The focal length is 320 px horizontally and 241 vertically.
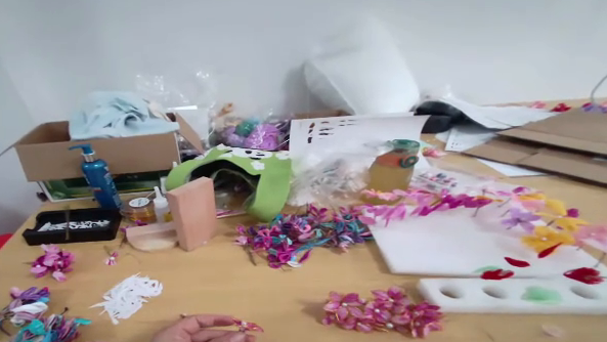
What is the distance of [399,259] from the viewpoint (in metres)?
0.51

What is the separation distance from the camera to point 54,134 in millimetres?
664

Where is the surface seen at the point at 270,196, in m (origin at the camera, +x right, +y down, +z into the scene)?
(-0.055, 0.057, 0.556)

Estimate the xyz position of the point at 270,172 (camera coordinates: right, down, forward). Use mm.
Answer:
(-61, 2, 607)

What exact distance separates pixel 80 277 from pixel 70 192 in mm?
335

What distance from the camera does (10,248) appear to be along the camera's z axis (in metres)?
0.45

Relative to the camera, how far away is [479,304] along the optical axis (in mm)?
442

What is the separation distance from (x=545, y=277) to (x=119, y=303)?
22.44 inches

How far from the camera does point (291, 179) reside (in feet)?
2.01

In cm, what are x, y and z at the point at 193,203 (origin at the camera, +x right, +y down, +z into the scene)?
(-15.9, 6.0, 45.1)

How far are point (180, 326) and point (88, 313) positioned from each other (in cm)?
18.3

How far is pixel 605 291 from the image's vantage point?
0.49 metres

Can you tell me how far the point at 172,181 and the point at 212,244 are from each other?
0.548ft

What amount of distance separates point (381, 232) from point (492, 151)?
1.857ft

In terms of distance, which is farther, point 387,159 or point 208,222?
point 387,159

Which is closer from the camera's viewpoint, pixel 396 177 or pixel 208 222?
pixel 208 222

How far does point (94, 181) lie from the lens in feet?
1.81

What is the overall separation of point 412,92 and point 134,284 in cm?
115.8

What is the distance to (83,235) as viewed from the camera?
0.49 m

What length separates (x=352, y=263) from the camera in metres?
0.51
